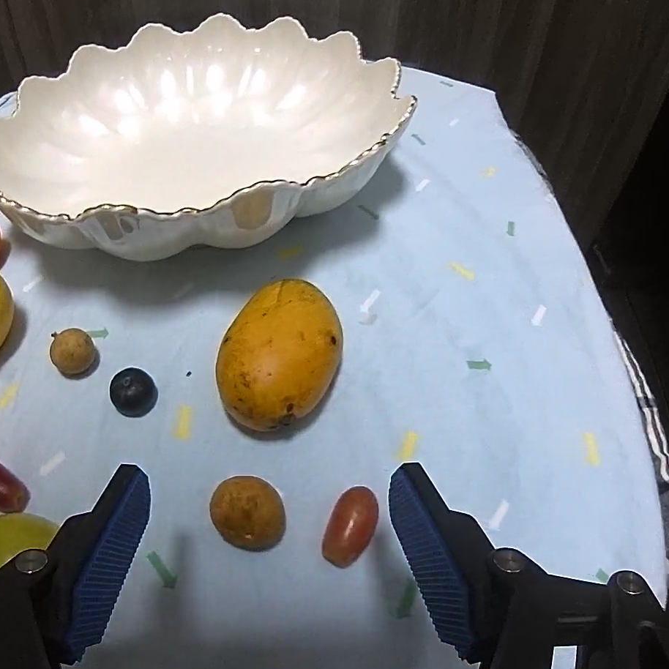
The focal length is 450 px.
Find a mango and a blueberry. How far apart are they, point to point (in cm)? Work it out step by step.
Mango: at (277, 352), depth ≈ 17.3 cm
Blueberry: at (133, 391), depth ≈ 19.1 cm
Difference in the image plane ≈ 6.5 cm
Depth difference = 19.1 − 17.3 = 1.8 cm
Distance = √(difference in the image plane² + depth difference²) = √(6.5² + 1.8²) = 6.7 cm
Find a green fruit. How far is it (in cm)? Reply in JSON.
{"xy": [10, 540], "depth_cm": 12.4}
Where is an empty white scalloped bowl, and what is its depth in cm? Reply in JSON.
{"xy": [188, 140], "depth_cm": 31.2}
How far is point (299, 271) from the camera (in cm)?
23.9
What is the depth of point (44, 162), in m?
0.277
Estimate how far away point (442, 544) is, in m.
0.078
